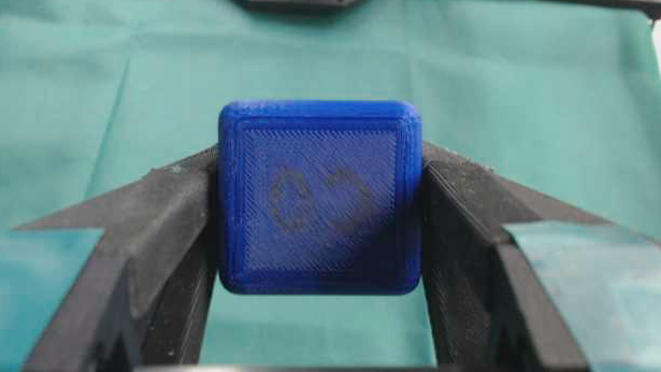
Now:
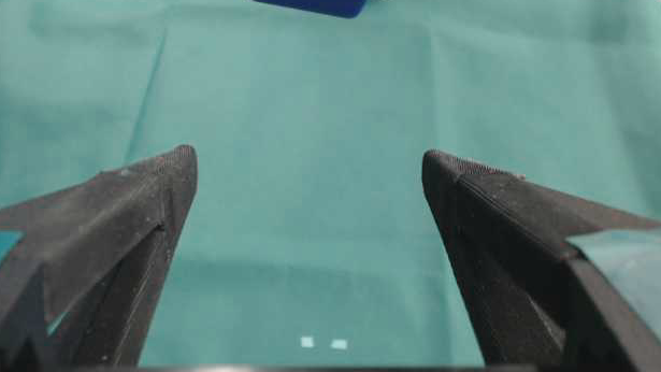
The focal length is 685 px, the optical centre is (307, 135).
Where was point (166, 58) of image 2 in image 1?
[127, 92]
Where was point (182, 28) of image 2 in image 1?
[145, 59]
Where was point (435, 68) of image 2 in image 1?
[415, 99]
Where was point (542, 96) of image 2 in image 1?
[527, 127]
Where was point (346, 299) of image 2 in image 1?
[320, 359]
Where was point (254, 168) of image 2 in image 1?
hidden
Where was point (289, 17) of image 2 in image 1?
[260, 46]
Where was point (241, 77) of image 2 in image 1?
[208, 112]
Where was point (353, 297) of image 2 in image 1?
[327, 356]
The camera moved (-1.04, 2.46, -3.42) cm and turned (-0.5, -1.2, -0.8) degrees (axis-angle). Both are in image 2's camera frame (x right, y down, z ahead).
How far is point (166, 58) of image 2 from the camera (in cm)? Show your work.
Match in image 1: (127, 92)
Lens distortion: small
With the camera's turn undone = (127, 92) rotated by (0.5, 1.2, 0.8) degrees = (143, 84)
Shift in y = 84 - 58 = 26 px
Pixels from centre = 84 - 135 = -51 px
Depth = (focal length * move down - pixels from centre * move ahead) / shift = (685 * 2.46 - (-51) * (-3.42)) / 26 = (1685.1 - 174.42) / 26 = 1510.68 / 26 = 58.1 cm
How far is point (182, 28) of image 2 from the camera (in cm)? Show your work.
Match in image 1: (145, 59)
Lens distortion: small
With the camera's turn undone = (145, 59) rotated by (0.5, 1.2, 0.8) degrees = (161, 51)
Shift in y = 51 - 28 = 23 px
Pixels from centre = 51 - 135 = -84 px
Depth = (focal length * move down - pixels from centre * move ahead) / shift = (685 * 2.46 - (-84) * (-3.42)) / 23 = (1685.1 - 287.28) / 23 = 1397.82 / 23 = 60.8 cm
